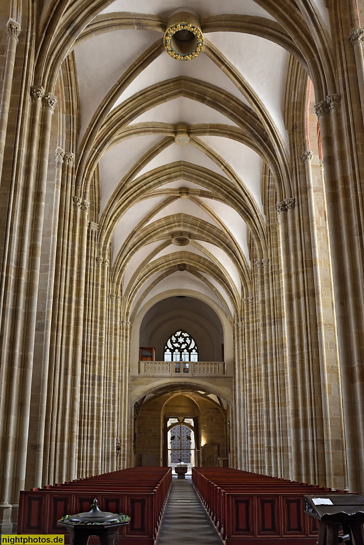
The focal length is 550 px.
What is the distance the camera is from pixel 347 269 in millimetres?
8844

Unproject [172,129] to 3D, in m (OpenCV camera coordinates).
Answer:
(-0.30, -4.59, 17.80)

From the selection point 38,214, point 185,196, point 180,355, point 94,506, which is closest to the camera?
point 94,506

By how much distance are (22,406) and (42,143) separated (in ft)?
15.4

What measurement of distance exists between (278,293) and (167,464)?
21.7 m

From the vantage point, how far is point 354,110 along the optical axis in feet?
30.4

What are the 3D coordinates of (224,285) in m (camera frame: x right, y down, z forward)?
(2.17, 0.67, 28.41)

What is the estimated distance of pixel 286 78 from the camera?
14109 millimetres

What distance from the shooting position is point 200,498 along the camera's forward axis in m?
17.0

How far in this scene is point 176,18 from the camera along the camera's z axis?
506 inches

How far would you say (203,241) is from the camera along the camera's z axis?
87.8 feet

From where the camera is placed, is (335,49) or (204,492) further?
(204,492)

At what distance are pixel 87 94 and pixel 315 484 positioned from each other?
36.3 feet

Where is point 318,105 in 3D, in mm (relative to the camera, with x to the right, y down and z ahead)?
(2454, -3009, 9953)

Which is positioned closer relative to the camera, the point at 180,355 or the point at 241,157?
the point at 241,157

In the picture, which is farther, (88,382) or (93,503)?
(88,382)

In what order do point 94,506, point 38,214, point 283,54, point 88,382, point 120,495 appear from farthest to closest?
point 88,382 → point 283,54 → point 38,214 → point 120,495 → point 94,506

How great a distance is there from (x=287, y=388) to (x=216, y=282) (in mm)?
14565

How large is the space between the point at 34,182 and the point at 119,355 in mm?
16582

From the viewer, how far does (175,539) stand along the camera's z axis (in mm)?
8742

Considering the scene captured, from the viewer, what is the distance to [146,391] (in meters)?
29.5

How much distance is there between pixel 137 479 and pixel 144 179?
11.4 m

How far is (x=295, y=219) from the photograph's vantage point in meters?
13.8
